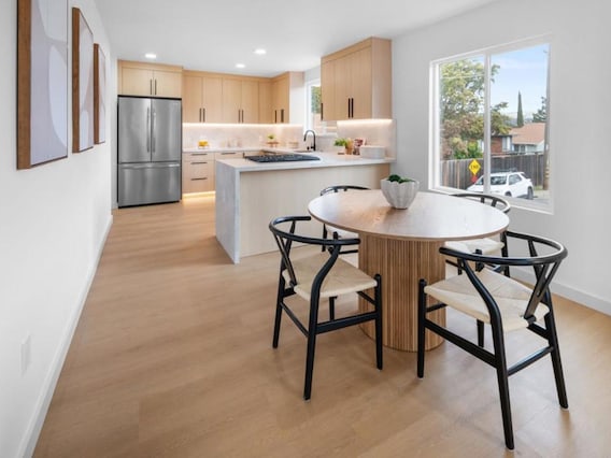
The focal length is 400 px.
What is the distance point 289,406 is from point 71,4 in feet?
8.92

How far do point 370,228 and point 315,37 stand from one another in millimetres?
3734

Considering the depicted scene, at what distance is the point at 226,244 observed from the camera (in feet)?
14.0

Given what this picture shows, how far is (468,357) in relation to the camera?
220 cm

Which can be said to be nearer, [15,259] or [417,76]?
[15,259]

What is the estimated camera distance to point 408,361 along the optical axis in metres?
2.17

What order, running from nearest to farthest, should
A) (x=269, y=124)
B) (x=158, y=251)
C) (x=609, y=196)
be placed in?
(x=609, y=196)
(x=158, y=251)
(x=269, y=124)

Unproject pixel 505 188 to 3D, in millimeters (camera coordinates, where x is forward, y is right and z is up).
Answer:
(3729, 1886, 381)

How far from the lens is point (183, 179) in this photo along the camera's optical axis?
7.58m

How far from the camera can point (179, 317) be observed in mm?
2754

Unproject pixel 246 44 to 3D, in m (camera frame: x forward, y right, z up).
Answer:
(5.35, -0.79, 2.48)

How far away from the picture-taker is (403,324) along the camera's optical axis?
7.47 ft

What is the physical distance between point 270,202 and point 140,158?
12.1 feet

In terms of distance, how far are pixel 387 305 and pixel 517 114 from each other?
2.35 m

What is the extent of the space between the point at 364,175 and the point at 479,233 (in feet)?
10.2

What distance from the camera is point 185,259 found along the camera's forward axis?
4.03 meters

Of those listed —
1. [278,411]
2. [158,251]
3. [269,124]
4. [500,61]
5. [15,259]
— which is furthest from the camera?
[269,124]

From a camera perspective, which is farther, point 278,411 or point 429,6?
point 429,6

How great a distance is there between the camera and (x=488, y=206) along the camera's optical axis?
2424 millimetres

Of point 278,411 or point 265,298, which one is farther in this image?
point 265,298

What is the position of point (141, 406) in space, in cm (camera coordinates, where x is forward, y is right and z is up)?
(182, -75, -81)

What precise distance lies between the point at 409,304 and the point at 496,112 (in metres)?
2.42

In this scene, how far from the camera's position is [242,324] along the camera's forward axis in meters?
2.64
